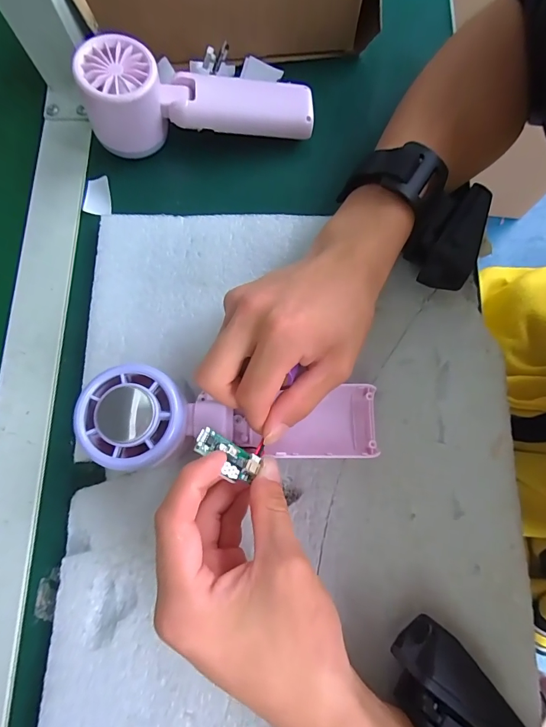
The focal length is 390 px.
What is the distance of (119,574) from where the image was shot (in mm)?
236

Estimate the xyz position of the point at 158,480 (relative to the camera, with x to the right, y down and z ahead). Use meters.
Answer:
(-0.071, 0.073, 0.243)

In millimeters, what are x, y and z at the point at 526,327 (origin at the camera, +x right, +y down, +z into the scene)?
(244, -34, 375)

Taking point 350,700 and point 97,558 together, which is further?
point 97,558

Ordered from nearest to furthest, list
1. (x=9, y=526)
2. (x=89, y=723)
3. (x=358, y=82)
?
1. (x=89, y=723)
2. (x=9, y=526)
3. (x=358, y=82)

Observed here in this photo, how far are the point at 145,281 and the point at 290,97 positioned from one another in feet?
0.583

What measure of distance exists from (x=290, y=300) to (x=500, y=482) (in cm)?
17.8

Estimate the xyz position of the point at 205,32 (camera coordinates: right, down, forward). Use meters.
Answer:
(-0.051, -0.253, 0.295)

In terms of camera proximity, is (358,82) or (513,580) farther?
(358,82)

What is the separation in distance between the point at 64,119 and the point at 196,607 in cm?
36.1

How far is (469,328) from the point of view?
26.6 centimetres

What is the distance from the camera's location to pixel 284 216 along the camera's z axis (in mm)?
281

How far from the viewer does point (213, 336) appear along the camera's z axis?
26.8cm

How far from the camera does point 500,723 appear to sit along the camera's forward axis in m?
0.192

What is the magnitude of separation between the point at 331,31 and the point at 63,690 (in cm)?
48.7

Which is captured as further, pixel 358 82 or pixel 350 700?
pixel 358 82

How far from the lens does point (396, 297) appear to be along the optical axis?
275 mm

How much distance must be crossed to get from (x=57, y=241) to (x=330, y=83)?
10.03 inches

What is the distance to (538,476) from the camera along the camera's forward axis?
35.3 cm

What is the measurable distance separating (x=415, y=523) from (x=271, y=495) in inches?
4.17

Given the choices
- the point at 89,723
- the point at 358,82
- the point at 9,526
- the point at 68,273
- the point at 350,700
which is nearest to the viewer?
the point at 350,700

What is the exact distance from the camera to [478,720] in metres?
0.189

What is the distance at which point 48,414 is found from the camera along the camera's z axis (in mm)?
269
